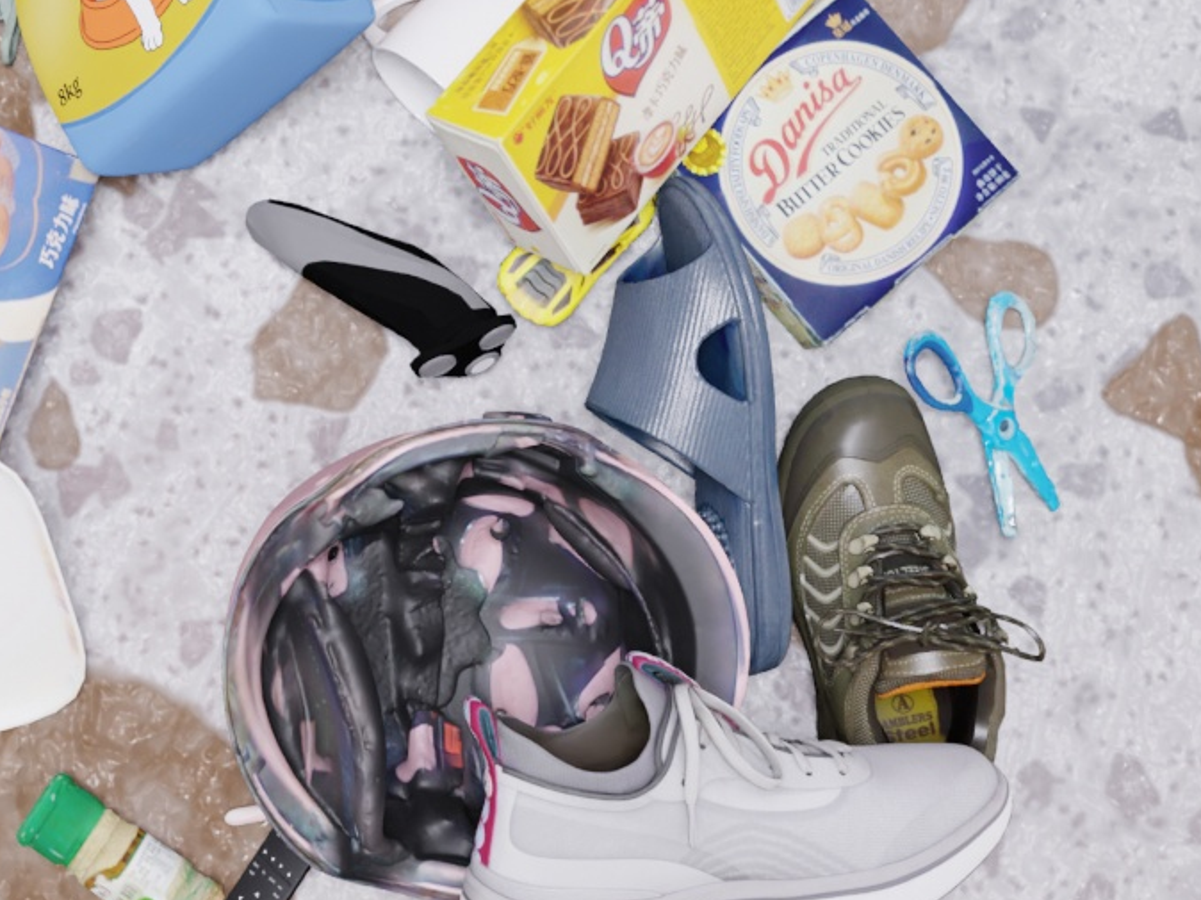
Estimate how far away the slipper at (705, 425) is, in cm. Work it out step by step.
Opposite edges: (711, 192), (752, 674)
Real span across the line of sight ≈ 25.2 cm
Span in the image = √((752 − 711)² + (674 − 192)²) = 484 px
Focal length ≈ 1640 px
Depth = focal length × real span / span in the image = 1640 × 25.2 / 484 = 85.4 cm
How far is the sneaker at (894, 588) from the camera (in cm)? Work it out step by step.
Opposite edges: (862, 376), (940, 742)
Real span across the line of sight ≈ 18.9 cm
Span in the image = √((940 − 862)² + (742 − 376)²) = 374 px
Depth = focal length × real span / span in the image = 1640 × 18.9 / 374 = 82.9 cm
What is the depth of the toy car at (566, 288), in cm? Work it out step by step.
Opposite edges: (496, 274), (653, 222)
Real span across the line of sight ≈ 9.1 cm
Span in the image = √((653 − 496)² + (274 − 222)²) = 165 px
Depth = focal length × real span / span in the image = 1640 × 9.1 / 165 = 90.4 cm
